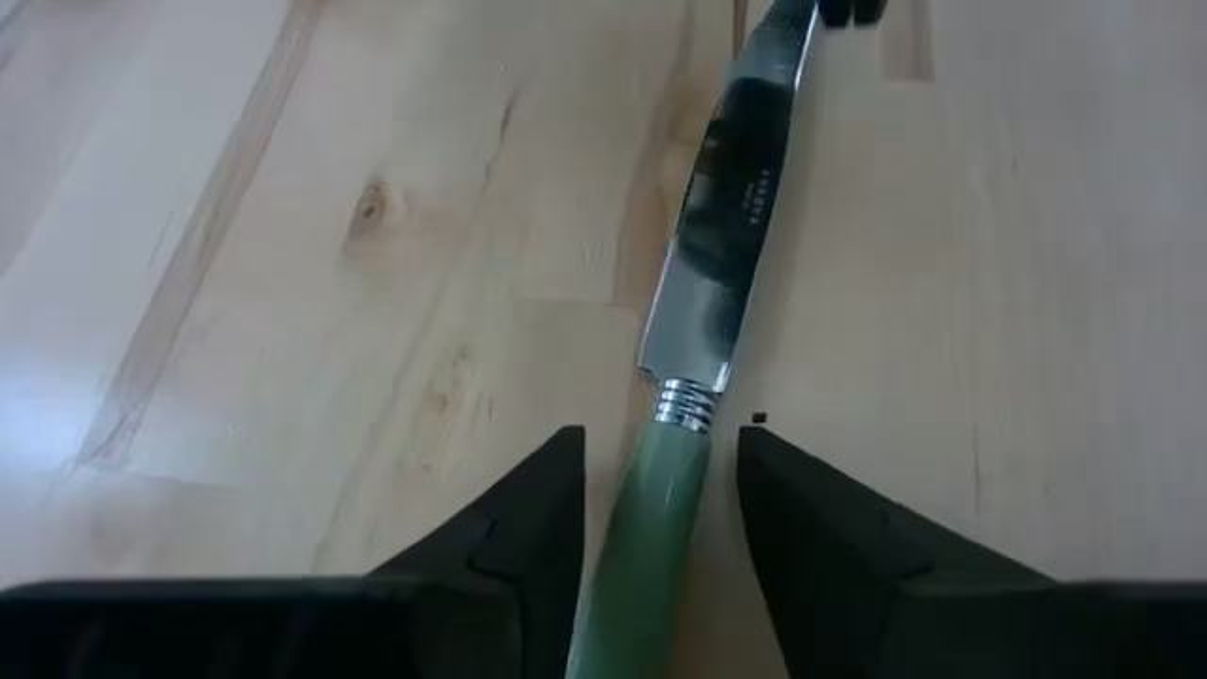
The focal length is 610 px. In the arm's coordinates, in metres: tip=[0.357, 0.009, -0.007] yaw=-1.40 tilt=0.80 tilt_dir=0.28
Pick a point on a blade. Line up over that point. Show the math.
Blade: at (698, 310)
Where the gripper would land: (665, 451)
Error right in the image ≈ 0.008 m
Error up in the image ≈ 0.026 m
Image right, in the arm's axes = (cos(yaw), sin(yaw)) = (cos(-1.40), sin(-1.40)) = (0.170, -0.985)
Image up, in the arm's axes = (-sin(yaw), cos(yaw)) = (0.985, 0.170)
Move = error right * image right + error up * image up = 0.008 * (0.170, -0.985) + 0.026 * (0.985, 0.170) = (0.027, -0.003) m
Target = tip + move = (0.357, 0.009) + (0.027, -0.003) = (0.384, 0.006) m
Length of the move = sqrt(0.027^2 + (-0.003)^2) = 0.027 m
Already lined up (within 0.02 m)? 0.027 >= 0.02, so no
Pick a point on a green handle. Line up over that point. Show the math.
Green handle: at (627, 613)
Where the gripper would land: (665, 451)
Error right in the image ≈ -0.008 m
Error up in the image ≈ -0.027 m
Image right, in the arm's axes = (cos(yaw), sin(yaw)) = (cos(-1.40), sin(-1.40)) = (0.170, -0.985)
Image up, in the arm's axes = (-sin(yaw), cos(yaw)) = (0.985, 0.170)
Move = error right * image right + error up * image up = -0.008 * (0.170, -0.985) + (-0.027) * (0.985, 0.170) = (-0.028, 0.003) m
Target = tip + move = (0.357, 0.009) + (-0.028, 0.003) = (0.329, 0.012) m
Length of the move = sqrt((-0.028)^2 + 0.003^2) = 0.028 m
Already lined up (within 0.02 m)? 0.028 >= 0.02, so no
